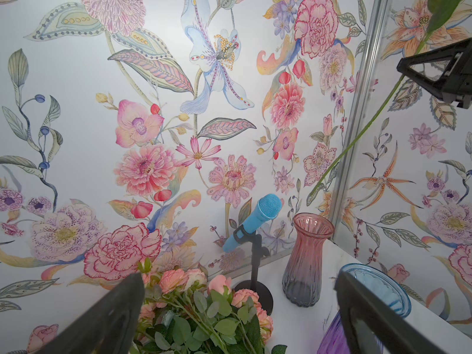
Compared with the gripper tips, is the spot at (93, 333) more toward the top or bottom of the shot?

bottom

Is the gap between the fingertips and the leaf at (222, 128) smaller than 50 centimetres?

yes

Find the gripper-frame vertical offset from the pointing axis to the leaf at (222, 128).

down by 4.2 centimetres

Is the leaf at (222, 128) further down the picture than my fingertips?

no

